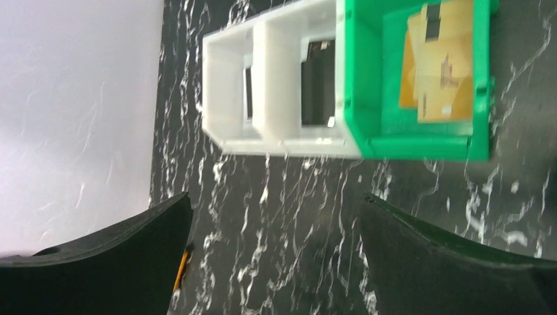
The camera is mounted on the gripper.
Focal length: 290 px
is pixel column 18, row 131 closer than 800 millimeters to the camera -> yep
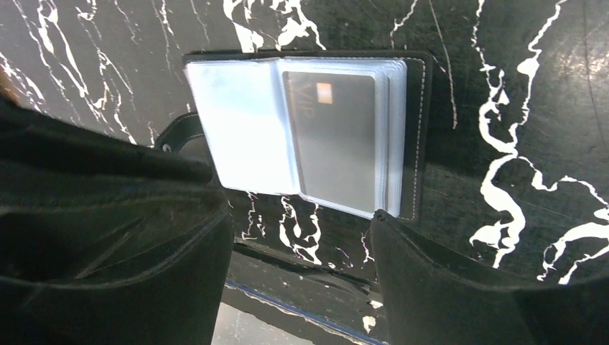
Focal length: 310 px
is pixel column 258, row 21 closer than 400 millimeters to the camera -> yep
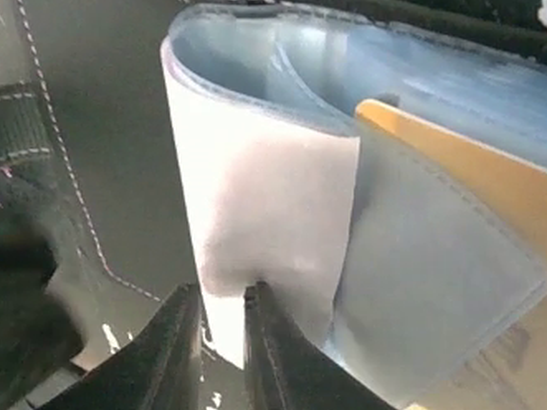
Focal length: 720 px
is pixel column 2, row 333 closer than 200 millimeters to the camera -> yep
